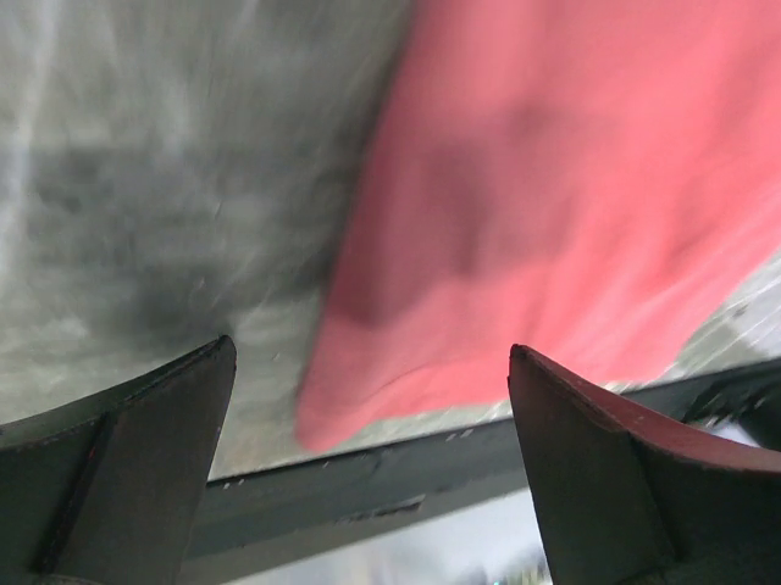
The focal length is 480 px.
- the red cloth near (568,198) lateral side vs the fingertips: right
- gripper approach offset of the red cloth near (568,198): 0.05 m
